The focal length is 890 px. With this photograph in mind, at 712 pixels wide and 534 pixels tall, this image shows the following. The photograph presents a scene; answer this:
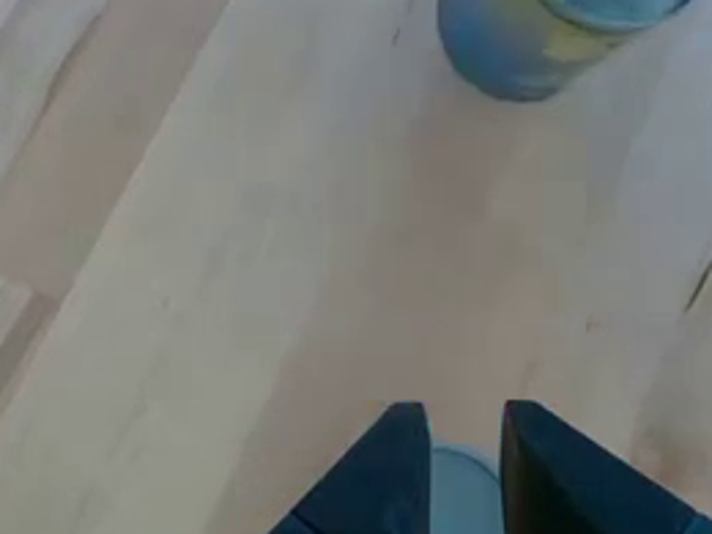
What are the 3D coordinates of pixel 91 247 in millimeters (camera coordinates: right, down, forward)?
(-111, -8, 375)

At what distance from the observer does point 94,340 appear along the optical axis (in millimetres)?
367

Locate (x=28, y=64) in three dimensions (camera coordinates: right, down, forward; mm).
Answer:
(-143, -88, 392)

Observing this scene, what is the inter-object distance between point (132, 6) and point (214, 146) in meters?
0.075

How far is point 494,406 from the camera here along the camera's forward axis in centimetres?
36.4

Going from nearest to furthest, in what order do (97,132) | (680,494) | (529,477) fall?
(529,477) < (680,494) < (97,132)

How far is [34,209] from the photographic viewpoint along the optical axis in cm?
37.8

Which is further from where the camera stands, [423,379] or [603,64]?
[603,64]

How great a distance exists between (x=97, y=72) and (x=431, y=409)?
205 mm

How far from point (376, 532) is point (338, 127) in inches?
12.91

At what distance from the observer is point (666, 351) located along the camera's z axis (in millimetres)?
369

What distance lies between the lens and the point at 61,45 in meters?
0.394

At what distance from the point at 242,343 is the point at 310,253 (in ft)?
0.156

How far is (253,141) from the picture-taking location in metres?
0.386

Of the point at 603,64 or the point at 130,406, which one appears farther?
the point at 603,64

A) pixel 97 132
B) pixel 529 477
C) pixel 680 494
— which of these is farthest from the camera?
pixel 97 132

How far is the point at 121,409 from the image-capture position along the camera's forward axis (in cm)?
36.1

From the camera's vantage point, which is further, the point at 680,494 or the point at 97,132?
the point at 97,132

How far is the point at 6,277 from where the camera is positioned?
372mm

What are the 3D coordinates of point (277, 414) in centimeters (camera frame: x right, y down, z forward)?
(-3.2, 6.0, 36.2)

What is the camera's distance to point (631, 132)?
0.389 metres

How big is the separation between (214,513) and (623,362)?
0.178 metres

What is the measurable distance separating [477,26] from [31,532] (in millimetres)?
264
